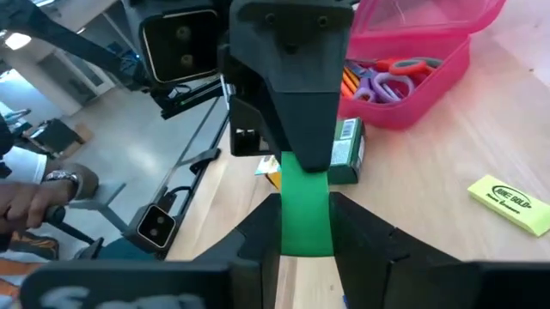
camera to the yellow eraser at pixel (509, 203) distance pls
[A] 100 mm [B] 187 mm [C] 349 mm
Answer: [B] 187 mm
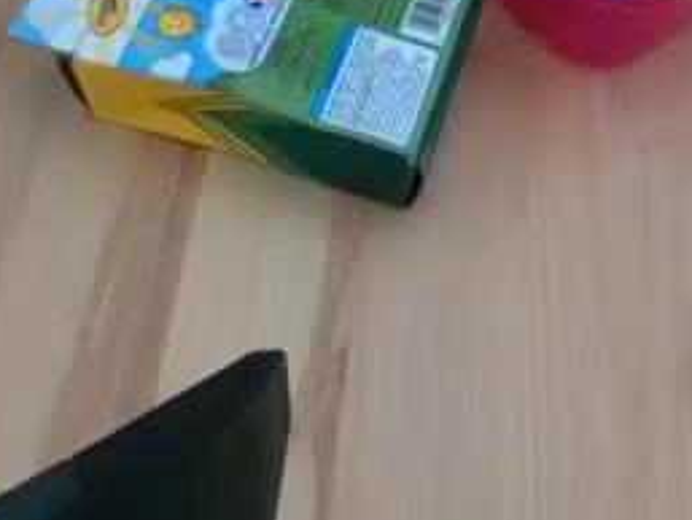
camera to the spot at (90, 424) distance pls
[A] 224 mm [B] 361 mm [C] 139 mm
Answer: [A] 224 mm
